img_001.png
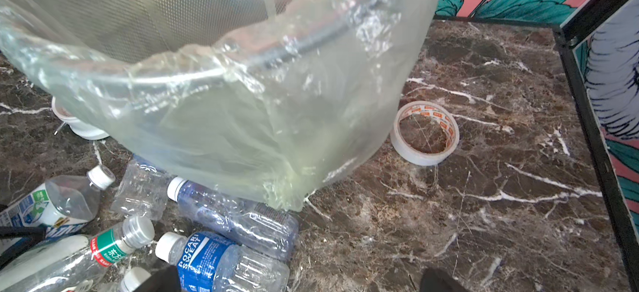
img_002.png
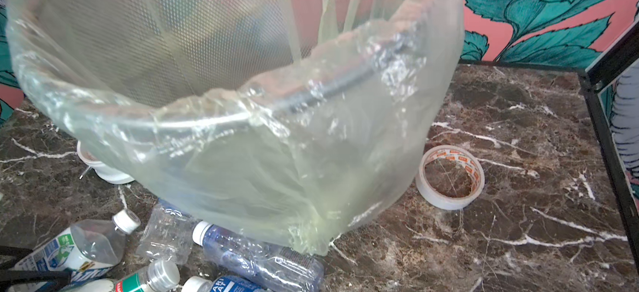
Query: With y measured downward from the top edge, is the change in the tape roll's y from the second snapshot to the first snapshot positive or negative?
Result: negative
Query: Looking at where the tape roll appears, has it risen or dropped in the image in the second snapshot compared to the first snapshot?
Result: dropped
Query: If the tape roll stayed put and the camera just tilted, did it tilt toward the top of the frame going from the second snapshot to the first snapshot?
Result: no
